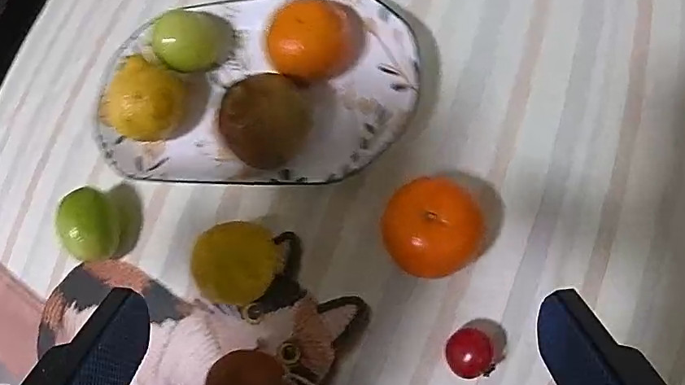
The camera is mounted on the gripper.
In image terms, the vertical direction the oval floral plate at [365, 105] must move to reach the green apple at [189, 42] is up.
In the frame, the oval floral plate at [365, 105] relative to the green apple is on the right.
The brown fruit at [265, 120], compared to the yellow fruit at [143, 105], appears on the right side in the image.
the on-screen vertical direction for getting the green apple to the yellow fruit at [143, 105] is down
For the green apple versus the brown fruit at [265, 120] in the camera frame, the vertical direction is up.
